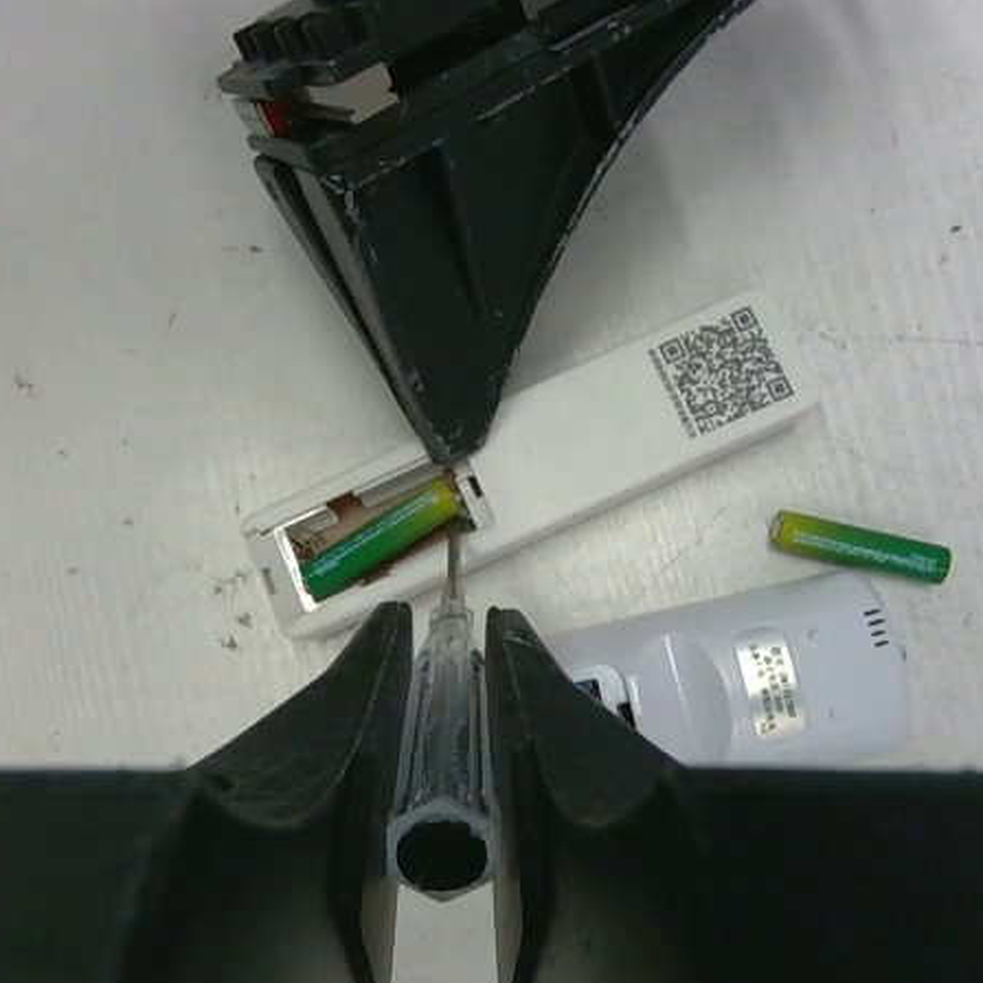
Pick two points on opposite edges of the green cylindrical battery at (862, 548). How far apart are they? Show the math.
Real size ≈ 4.4 cm
Endpoints: (771, 528), (948, 568)
Apparent size = √((948 − 771)² + (568 − 528)²) = 181 px
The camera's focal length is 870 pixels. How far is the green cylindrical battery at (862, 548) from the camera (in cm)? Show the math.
Depth = focal length × real size ÷ apparent size = 870 × 4.4 ÷ 181 = 21.1 cm
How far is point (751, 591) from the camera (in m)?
0.220
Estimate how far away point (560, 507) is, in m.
0.214
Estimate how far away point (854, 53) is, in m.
0.242
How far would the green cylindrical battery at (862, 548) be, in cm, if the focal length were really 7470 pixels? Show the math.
Depth = focal length × real size ÷ apparent size = 7470 × 4.4 ÷ 181 = 181.6 cm
